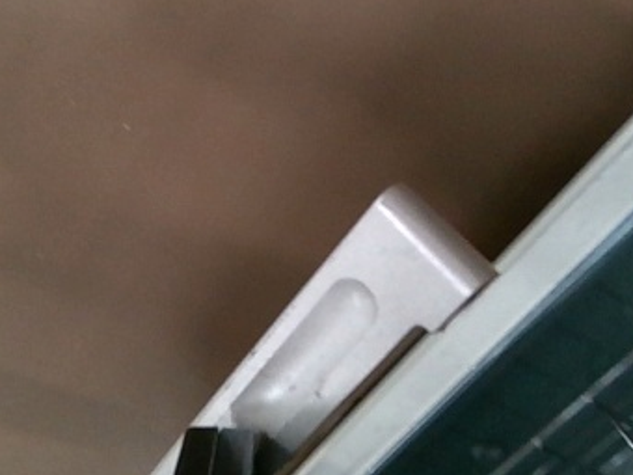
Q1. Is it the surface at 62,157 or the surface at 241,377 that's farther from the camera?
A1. The surface at 62,157

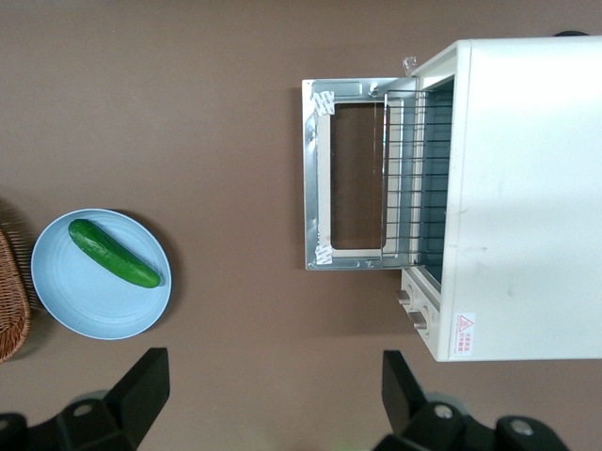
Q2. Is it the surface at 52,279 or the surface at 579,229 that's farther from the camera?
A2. The surface at 52,279

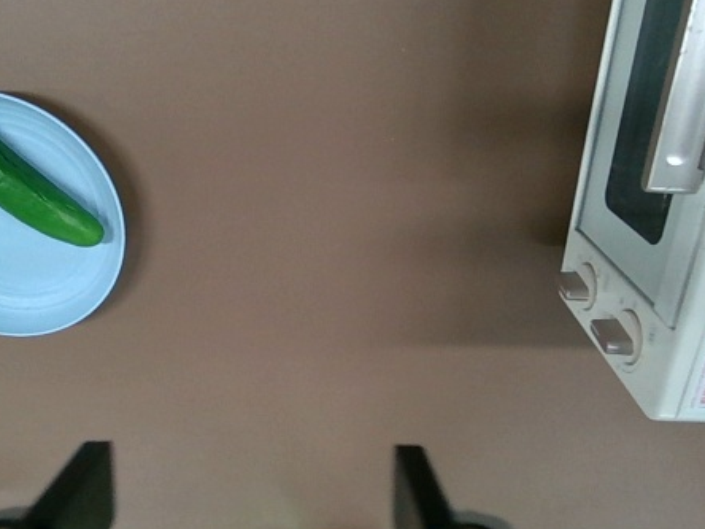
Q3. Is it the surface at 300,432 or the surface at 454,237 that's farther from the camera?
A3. The surface at 300,432

